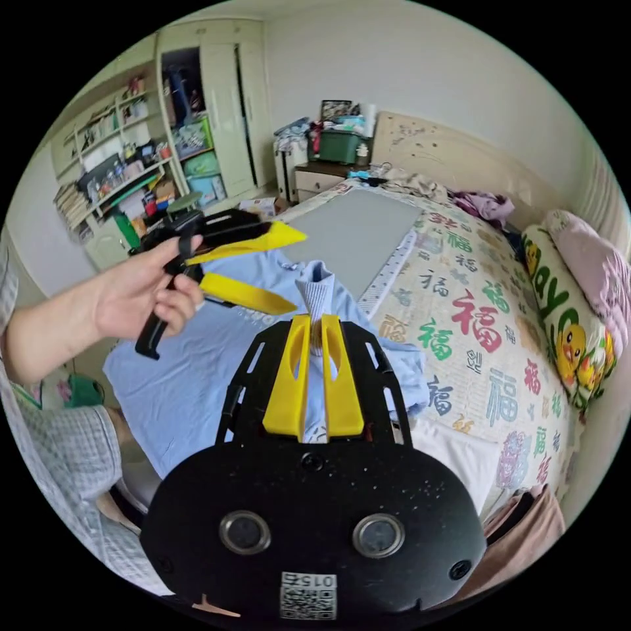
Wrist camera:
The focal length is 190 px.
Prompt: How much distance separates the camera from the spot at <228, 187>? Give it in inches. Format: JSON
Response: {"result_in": 69.7}

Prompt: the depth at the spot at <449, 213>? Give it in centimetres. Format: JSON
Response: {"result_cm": 93.8}

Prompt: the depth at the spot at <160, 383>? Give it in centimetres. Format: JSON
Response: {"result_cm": 35.5}

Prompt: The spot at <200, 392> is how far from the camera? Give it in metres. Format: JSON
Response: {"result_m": 0.354}

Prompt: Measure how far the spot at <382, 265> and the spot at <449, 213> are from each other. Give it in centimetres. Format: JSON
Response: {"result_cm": 92.3}

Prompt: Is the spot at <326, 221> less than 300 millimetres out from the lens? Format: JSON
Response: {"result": false}

